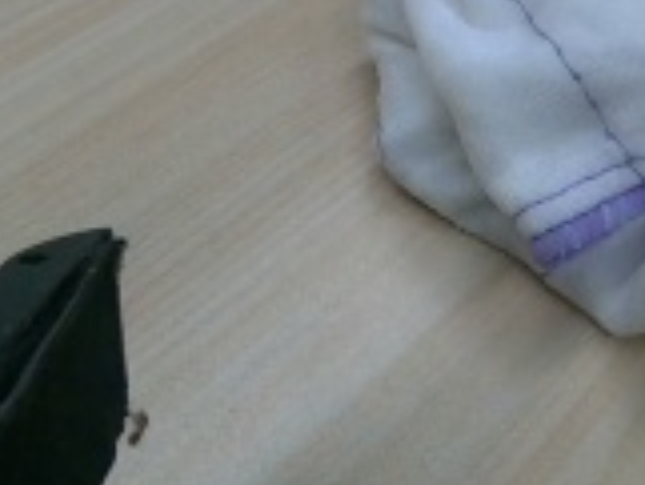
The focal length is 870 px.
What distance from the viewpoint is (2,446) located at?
0.07m

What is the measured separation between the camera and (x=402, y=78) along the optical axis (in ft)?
0.56

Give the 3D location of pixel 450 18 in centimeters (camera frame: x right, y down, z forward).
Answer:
(2.4, -4.1, 15.7)

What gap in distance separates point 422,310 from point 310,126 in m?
0.05

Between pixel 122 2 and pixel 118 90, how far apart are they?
27 mm

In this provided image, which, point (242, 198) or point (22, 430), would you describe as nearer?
point (22, 430)

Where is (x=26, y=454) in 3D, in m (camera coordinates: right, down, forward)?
(-0.025, 0.018, 0.074)

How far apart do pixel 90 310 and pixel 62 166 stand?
0.293 ft

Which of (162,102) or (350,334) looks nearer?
(350,334)

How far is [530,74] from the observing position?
5.77 inches

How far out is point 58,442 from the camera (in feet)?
0.27

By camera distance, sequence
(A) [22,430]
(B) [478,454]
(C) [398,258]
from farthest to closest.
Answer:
(C) [398,258]
(B) [478,454]
(A) [22,430]

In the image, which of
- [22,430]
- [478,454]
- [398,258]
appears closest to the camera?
[22,430]

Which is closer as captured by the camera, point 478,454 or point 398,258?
point 478,454

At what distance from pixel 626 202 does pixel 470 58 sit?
0.120ft

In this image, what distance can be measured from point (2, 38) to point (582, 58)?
0.12m

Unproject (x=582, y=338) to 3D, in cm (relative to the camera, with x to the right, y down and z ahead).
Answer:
(4.8, 1.8, 15.9)

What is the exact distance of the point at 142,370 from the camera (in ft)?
0.49

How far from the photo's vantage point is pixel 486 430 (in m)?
0.15

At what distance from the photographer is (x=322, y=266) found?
6.42 inches

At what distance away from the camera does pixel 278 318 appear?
0.16 meters

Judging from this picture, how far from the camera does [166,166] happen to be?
6.83 inches

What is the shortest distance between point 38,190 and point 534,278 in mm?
96
